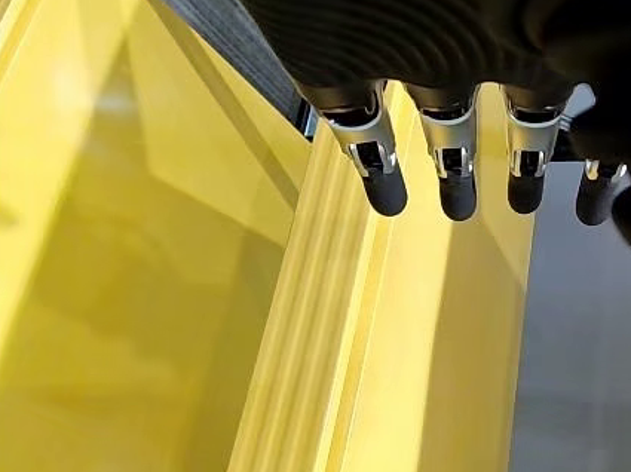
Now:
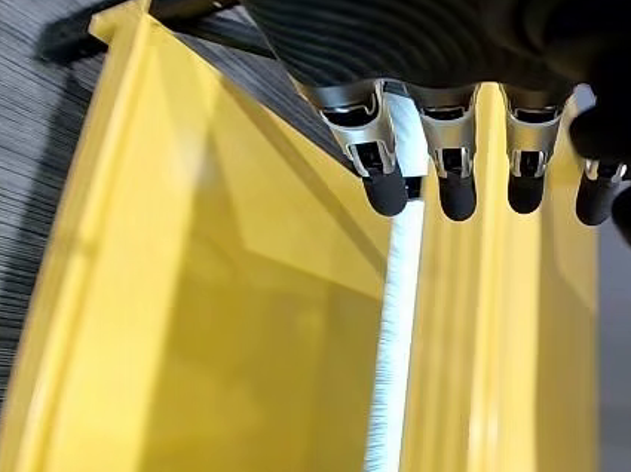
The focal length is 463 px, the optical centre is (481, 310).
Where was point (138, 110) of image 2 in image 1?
[41, 1]
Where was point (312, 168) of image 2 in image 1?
[241, 109]
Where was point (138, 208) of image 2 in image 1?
[24, 105]
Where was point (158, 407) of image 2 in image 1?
[19, 330]
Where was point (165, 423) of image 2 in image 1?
[26, 350]
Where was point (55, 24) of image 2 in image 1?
out of view
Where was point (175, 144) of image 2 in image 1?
[79, 46]
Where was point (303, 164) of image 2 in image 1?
[231, 102]
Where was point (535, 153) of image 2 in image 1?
on the gripper
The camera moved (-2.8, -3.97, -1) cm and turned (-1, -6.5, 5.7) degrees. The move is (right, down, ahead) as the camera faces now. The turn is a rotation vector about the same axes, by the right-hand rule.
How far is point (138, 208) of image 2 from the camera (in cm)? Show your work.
Same point in image 1: (24, 105)
Lens distortion: small
Without the rotation = (24, 105) rotated by (1, 6.5, -5.7) degrees = (99, 156)
Disparity in y = 156 - 208 = -52 px
Pixels from centre = 156 - 310 = -154 px
Depth = (focal length * move down - pixels from centre * move ahead) / disparity = (463 * (-3.97) - (-154) * (-1)) / (-52) = (-1838.11 - 154) / (-52) = -1992.11 / (-52) = 38.3 cm
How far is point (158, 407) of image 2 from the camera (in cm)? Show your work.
Same point in image 1: (19, 330)
Lens distortion: small
Without the rotation = (19, 330) rotated by (1, 6.5, -5.7) degrees = (117, 359)
Disparity in y = 359 - 407 = -48 px
Pixels from centre = 359 - 310 = 49 px
Depth = (focal length * move down - pixels from centre * move ahead) / disparity = (463 * (-3.97) - 49 * (-1)) / (-48) = (-1838.11 - (-49)) / (-48) = -1789.11 / (-48) = 37.3 cm
